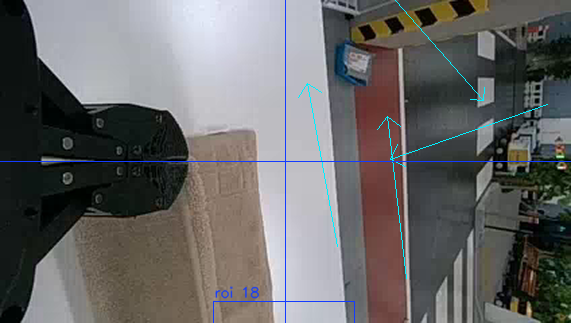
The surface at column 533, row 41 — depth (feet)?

35.1

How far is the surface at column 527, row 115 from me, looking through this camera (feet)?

38.2

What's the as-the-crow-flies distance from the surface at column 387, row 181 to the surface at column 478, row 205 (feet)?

14.4

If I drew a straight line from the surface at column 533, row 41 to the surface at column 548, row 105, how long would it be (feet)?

8.4

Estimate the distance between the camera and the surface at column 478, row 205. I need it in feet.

18.9

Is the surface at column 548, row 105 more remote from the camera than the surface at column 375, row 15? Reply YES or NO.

YES.

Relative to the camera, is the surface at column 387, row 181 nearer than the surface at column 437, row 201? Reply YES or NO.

YES.

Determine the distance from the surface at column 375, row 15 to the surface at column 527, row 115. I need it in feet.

44.1

